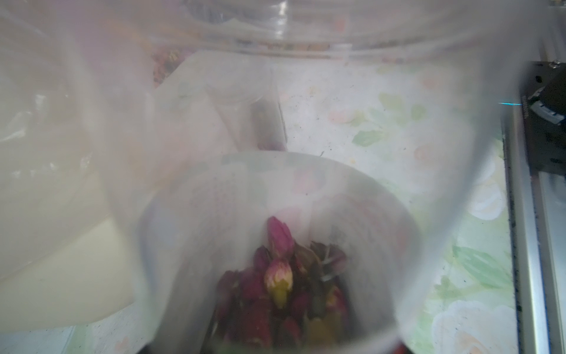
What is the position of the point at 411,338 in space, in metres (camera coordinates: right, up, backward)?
(0.127, -0.148, -0.188)

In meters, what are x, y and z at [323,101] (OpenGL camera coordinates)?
(0.075, 0.107, -0.321)

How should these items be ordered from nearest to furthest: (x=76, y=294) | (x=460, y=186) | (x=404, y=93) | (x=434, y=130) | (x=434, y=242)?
(x=76, y=294), (x=434, y=242), (x=460, y=186), (x=434, y=130), (x=404, y=93)

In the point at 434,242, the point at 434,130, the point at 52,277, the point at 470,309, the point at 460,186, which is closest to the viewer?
the point at 52,277

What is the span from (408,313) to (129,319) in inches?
12.48

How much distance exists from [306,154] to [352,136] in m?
0.08

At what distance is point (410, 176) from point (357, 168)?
68 mm

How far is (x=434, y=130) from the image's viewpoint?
0.959 ft

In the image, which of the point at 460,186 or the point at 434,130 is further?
the point at 434,130

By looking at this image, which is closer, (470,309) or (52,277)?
(52,277)

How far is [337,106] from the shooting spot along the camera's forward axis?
0.32 meters

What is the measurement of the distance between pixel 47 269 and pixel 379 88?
1.354 ft

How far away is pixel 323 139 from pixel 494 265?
228 mm

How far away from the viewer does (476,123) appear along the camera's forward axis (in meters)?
0.29

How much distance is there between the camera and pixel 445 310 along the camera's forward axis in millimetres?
193

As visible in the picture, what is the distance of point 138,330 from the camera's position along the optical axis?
236 millimetres

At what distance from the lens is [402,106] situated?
312mm

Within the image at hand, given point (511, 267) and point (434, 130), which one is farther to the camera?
point (434, 130)

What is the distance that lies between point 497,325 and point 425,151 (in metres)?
0.19

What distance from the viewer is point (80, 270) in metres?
0.15

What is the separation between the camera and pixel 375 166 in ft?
0.95

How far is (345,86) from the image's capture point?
1.069 feet

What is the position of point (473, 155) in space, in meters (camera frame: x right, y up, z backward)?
(0.267, 0.020, -0.269)
